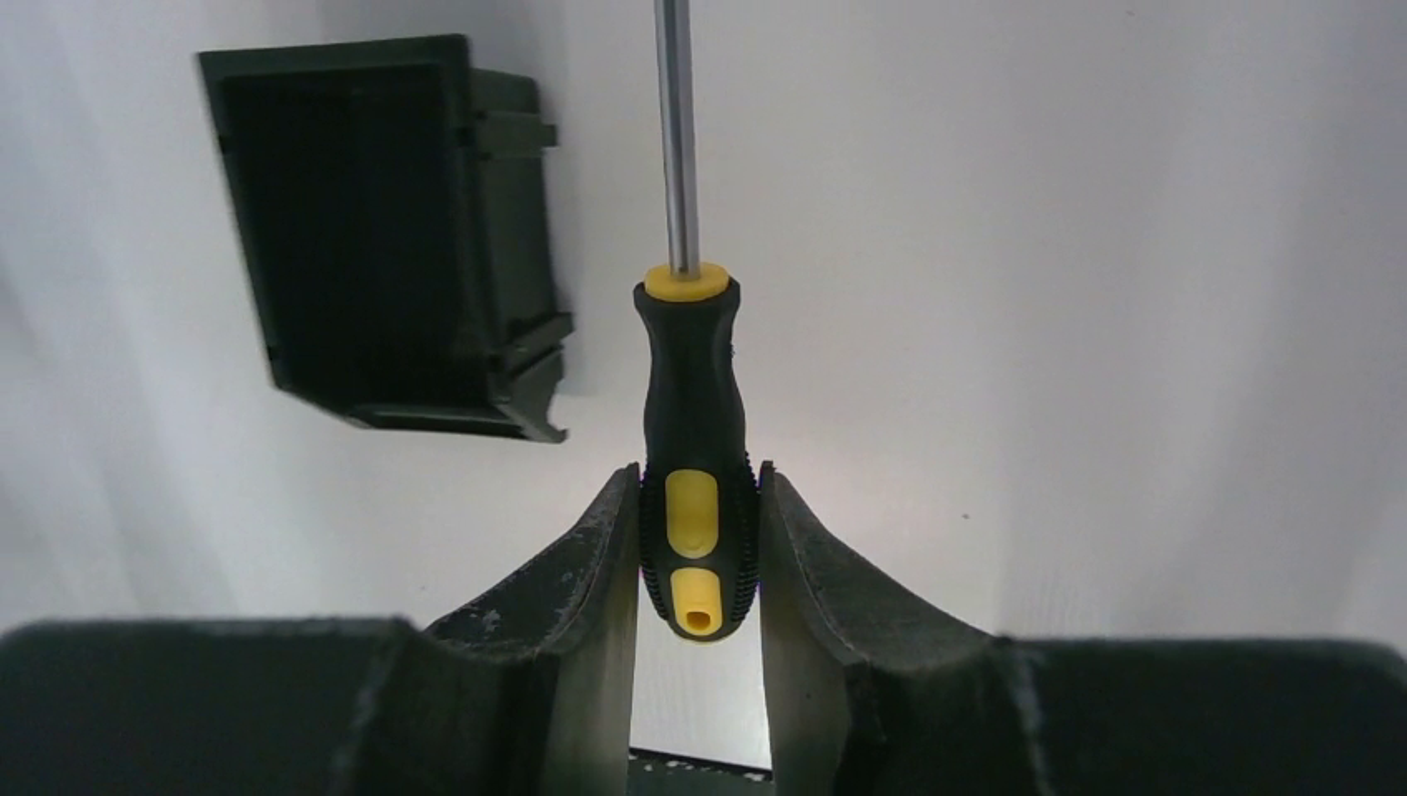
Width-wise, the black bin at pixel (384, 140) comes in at 0.129 m.
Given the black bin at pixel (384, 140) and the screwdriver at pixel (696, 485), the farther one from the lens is the black bin.
